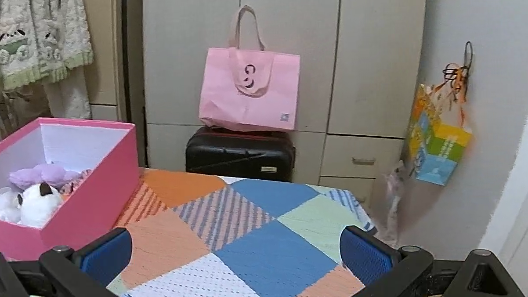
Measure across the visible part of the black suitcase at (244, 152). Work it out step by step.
Real size ≈ 35.0 cm
Endpoints: (186, 148), (294, 157)
Size in pixels = √((294 - 186)² + (157 - 148)²) = 108 px
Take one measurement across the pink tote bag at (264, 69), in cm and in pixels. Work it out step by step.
Real size ≈ 31.1 cm
Endpoints: (205, 64), (299, 73)
Size in pixels = √((299 - 205)² + (73 - 64)²) = 94 px
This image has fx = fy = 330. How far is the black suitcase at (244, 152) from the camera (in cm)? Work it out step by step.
Depth = focal length × real size / size in pixels = 330 × 35.0 / 108 = 106.9 cm
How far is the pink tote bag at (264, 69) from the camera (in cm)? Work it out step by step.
Depth = focal length × real size / size in pixels = 330 × 31.1 / 94 = 109.2 cm
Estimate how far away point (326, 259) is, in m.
0.410
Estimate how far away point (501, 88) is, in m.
0.594
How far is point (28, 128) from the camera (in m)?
0.496
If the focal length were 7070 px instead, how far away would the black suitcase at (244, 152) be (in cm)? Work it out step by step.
Depth = focal length × real size / size in pixels = 7070 × 35.0 / 108 = 2291.2 cm
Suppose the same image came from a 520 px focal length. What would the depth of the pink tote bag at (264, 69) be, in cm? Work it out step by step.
Depth = focal length × real size / size in pixels = 520 × 31.1 / 94 = 172.0 cm
